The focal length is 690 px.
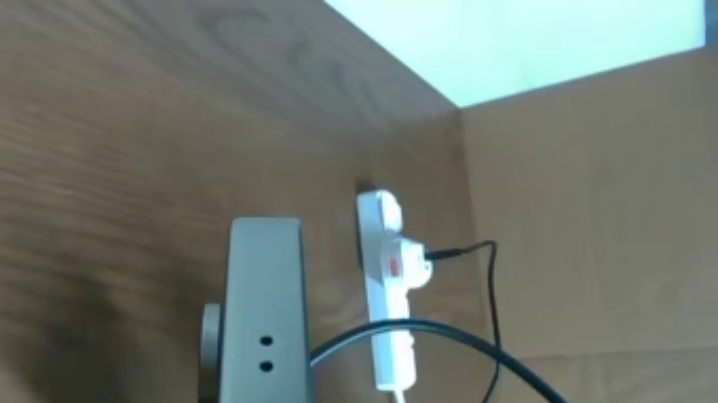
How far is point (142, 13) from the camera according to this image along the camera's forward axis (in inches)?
18.41

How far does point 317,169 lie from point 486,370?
21.77 inches

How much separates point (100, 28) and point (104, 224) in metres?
0.129

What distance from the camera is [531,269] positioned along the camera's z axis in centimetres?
109.5

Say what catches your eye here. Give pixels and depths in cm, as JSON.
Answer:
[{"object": "socket", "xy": [389, 258], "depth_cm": 69.5}, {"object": "cardboard wall", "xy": [649, 264], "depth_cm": 101.6}]

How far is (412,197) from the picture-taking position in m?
0.906

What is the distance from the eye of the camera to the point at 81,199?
1.268ft

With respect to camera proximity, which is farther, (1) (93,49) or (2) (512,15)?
(2) (512,15)

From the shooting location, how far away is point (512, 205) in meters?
1.119

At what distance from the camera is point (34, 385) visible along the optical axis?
1.100ft

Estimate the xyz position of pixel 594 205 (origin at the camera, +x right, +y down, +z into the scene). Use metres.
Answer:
(0.342, 0.007, 1.061)

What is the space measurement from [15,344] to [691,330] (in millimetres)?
907

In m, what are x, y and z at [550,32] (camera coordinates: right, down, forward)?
(0.244, -0.219, 0.934)

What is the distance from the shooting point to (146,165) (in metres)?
0.445

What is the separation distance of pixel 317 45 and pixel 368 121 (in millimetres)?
128

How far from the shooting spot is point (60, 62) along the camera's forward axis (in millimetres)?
389

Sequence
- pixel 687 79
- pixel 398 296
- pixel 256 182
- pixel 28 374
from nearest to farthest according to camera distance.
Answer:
pixel 28 374, pixel 256 182, pixel 398 296, pixel 687 79

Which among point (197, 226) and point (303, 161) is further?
point (303, 161)
